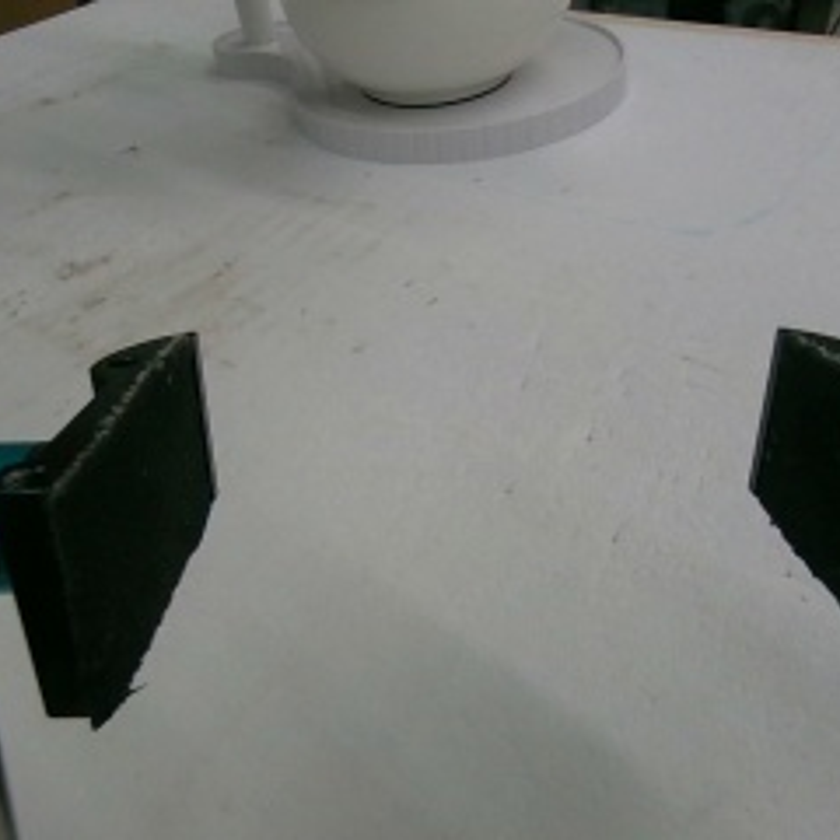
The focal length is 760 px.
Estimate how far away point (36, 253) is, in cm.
31.2
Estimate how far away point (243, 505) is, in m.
0.20
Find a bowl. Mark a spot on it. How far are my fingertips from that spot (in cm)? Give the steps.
Where the fingertips would meet: at (482, 463), depth ≈ 11.2 cm
Bowl: at (421, 50), depth ≈ 31.1 cm
Ahead = object depth - fingertip depth = 31.1 - 11.2 = 19.9 cm
Right of the fingertips ≈ -0.9 cm
Down from the fingertips ≈ -15.8 cm
Straight-line distance = √(ahead² + right² + down²) = √(19.9² + (-0.9)² + (-15.8)²) = 25.4 cm
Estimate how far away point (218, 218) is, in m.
0.32
